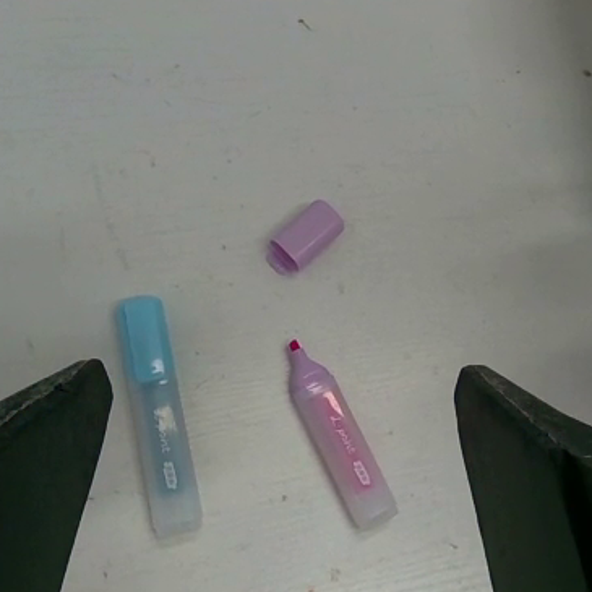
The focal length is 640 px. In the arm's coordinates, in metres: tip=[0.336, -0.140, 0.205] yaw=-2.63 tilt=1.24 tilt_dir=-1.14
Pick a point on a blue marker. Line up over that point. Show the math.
Blue marker: at (175, 511)
Spot straight below the gripper: (206, 460)
Gap right in the image ≈ -0.014 m
Gap up in the image ≈ -0.025 m
Image right, in the arm's axes = (cos(yaw), sin(yaw)) = (cos(-2.63), sin(-2.63)) = (-0.872, -0.490)
Image up, in the arm's axes = (-sin(yaw), cos(yaw)) = (0.490, -0.872)
Move = gap right · image right + gap up · image up = -0.014 · (-0.872, -0.490) + (-0.025) · (0.490, -0.872) = (0.000, 0.029) m
New position = tip + move = (0.336, -0.140) + (0.000, 0.029) = (0.336, -0.111) m
Distance to move = √(0.000² + 0.029²) = 0.029 m
Lined up to begin with (within 0.02 m)? 0.029 ≥ 0.02, so no
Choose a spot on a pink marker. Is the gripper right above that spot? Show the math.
Pink marker: at (317, 393)
Spot straight below the gripper: (206, 460)
Gap right in the image ≈ 0.054 m
Gap up in the image ≈ 0.034 m
Image right, in the arm's axes = (cos(yaw), sin(yaw)) = (cos(-2.63), sin(-2.63)) = (-0.872, -0.490)
Image up, in the arm's axes = (-sin(yaw), cos(yaw)) = (0.490, -0.872)
Move = gap right · image right + gap up · image up = 0.054 · (-0.872, -0.490) + 0.034 · (0.490, -0.872) = (-0.030, -0.056) m
New position = tip + move = (0.336, -0.140) + (-0.030, -0.056) = (0.306, -0.196) m
Distance to move = √((-0.030)² + (-0.056)²) = 0.064 m
Lined up (within 0.02 m)? 0.064 ≥ 0.02, so no
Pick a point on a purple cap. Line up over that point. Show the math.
Purple cap: at (305, 235)
Spot straight below the gripper: (206, 460)
Gap right in the image ≈ 0.045 m
Gap up in the image ≈ 0.119 m
Image right, in the arm's axes = (cos(yaw), sin(yaw)) = (cos(-2.63), sin(-2.63)) = (-0.872, -0.490)
Image up, in the arm's axes = (-sin(yaw), cos(yaw)) = (0.490, -0.872)
Move = gap right · image right + gap up · image up = 0.045 · (-0.872, -0.490) + 0.119 · (0.490, -0.872) = (0.019, -0.126) m
New position = tip + move = (0.336, -0.140) + (0.019, -0.126) = (0.355, -0.266) m
Distance to move = √(0.019² + (-0.126)²) = 0.127 m
Lined up to begin with (within 0.02 m)? 0.127 ≥ 0.02, so no
